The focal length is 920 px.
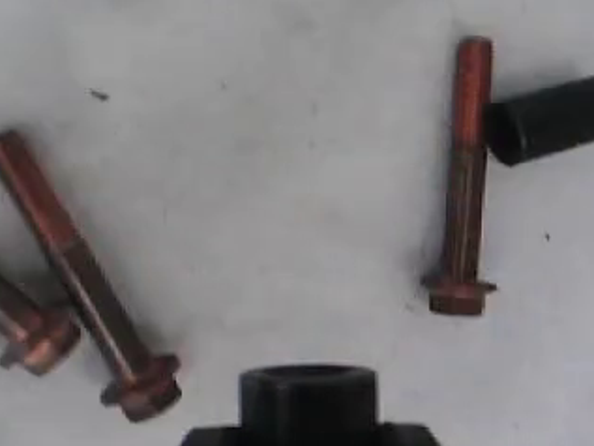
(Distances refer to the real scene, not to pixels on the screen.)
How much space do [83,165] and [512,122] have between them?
0.366 ft

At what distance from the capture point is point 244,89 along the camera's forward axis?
0.232 meters

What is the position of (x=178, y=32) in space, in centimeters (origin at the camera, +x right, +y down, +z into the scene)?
(-2.9, -4.6, 22.5)

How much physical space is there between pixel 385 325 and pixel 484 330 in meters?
0.032

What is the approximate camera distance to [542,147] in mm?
251

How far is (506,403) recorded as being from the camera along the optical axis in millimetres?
272

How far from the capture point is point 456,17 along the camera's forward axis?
0.253 m

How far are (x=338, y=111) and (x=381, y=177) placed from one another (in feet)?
0.071

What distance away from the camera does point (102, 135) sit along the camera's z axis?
22.0 centimetres

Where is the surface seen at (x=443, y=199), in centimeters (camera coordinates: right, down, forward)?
(4.1, -0.6, 25.7)

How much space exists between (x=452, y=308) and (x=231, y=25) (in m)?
0.095

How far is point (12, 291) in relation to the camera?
0.679 feet

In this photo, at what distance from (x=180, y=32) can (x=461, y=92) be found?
0.076 m

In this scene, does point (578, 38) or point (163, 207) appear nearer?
point (163, 207)

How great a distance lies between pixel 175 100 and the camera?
0.226 meters

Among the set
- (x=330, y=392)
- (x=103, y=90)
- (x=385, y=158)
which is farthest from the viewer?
(x=385, y=158)

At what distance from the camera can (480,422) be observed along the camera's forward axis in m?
0.269

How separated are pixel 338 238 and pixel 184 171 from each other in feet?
0.151

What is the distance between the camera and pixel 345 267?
248mm

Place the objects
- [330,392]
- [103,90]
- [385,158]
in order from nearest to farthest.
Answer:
[330,392], [103,90], [385,158]

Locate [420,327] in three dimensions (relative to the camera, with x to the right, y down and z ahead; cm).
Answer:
(3.5, 2.9, 25.8)

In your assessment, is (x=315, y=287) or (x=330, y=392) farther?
(x=315, y=287)

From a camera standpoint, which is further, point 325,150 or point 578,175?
point 578,175
